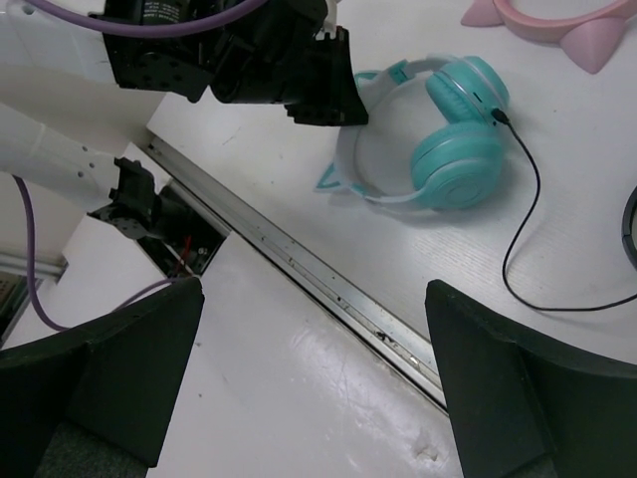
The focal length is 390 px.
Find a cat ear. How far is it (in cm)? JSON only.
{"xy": [589, 44], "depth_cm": 36.6}
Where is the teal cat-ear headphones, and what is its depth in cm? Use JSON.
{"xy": [456, 161], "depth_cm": 34.3}
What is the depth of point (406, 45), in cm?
50.1
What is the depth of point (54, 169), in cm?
41.9
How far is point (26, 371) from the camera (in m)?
0.06
